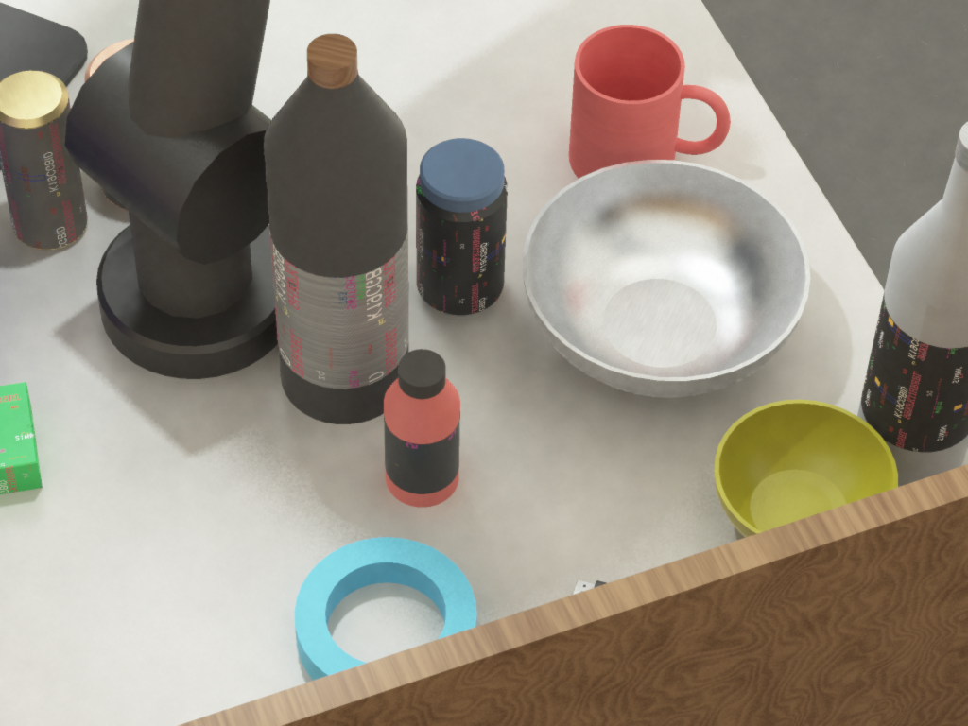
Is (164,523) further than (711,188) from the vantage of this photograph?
No

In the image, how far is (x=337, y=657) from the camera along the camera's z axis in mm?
1625

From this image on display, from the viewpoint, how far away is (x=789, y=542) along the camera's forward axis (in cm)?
146.5

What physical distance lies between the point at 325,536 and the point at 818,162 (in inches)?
58.58

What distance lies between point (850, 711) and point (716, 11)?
5.588 feet

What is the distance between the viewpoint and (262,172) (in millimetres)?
1678

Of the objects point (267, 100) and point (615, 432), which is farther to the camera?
point (267, 100)

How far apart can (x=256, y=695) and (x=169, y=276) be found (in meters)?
0.293

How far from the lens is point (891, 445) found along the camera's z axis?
1.714m

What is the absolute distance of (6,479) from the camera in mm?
1712

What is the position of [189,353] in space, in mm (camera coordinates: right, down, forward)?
(-198, -7, 1759)

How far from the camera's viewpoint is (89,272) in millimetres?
1841

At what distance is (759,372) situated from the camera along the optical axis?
1797mm

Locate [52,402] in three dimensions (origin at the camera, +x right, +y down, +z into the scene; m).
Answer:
(-0.292, 0.027, 1.772)

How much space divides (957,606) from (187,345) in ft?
1.767

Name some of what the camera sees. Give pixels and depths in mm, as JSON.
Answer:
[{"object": "mug", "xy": [633, 77], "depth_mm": 1901}, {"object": "can", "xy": [40, 162], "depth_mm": 1776}]

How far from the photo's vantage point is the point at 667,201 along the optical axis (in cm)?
184.6

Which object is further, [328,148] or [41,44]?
[41,44]
